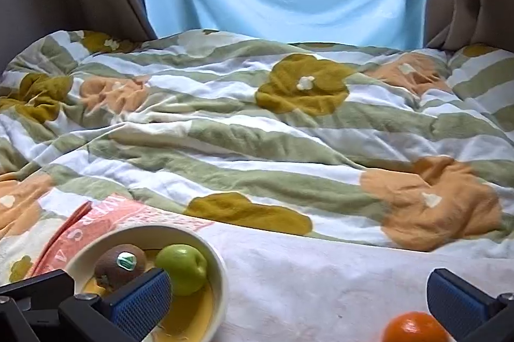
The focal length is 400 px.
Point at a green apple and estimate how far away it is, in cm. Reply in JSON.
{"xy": [183, 262], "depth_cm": 37.8}
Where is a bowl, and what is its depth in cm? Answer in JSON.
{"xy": [148, 238], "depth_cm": 43.7}
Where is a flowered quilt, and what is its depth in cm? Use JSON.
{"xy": [458, 153], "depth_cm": 81.6}
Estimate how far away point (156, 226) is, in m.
0.44
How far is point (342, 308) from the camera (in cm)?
38.3
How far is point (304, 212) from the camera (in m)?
0.74
